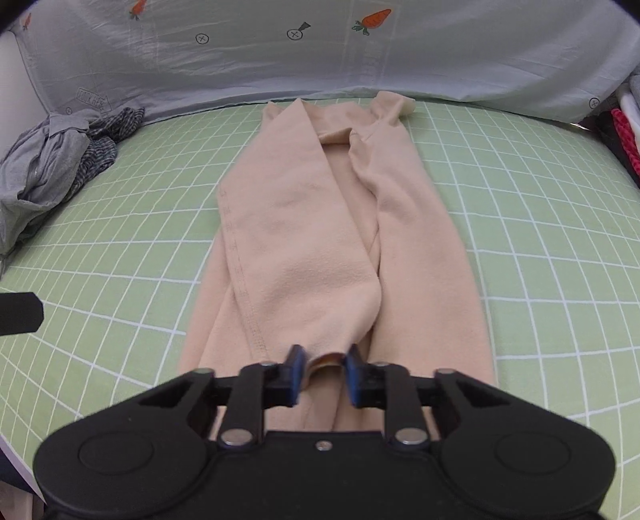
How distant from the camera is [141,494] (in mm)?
33

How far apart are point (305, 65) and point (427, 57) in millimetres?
226

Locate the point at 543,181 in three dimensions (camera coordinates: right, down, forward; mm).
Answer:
(268, -119, 284)

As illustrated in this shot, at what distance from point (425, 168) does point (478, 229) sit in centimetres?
10.6

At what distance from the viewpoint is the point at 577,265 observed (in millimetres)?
205

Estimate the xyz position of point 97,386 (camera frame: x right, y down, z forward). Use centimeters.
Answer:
(-18.8, 8.9, 17.9)

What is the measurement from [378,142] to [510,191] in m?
0.156

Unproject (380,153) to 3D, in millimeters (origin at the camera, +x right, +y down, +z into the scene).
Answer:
(53, -122, 273)

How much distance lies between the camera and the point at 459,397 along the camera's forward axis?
0.069 m

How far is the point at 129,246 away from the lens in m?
0.276

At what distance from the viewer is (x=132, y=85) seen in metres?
0.501

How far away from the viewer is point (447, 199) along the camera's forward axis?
0.880 ft

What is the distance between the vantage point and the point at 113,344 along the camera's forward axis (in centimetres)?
20.2

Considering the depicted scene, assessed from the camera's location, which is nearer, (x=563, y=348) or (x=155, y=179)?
(x=563, y=348)

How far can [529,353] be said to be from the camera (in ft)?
0.549

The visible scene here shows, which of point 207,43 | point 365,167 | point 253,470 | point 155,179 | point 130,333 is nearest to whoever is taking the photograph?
point 253,470

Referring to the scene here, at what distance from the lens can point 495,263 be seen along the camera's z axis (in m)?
0.217

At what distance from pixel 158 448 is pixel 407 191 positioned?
238 mm

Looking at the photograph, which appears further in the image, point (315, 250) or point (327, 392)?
point (315, 250)

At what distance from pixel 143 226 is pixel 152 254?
0.059 metres

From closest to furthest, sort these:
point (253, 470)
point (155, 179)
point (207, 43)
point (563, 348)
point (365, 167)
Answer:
point (253, 470) < point (563, 348) < point (365, 167) < point (155, 179) < point (207, 43)

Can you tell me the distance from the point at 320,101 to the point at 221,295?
16.90 inches

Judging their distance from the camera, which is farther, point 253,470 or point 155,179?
point 155,179
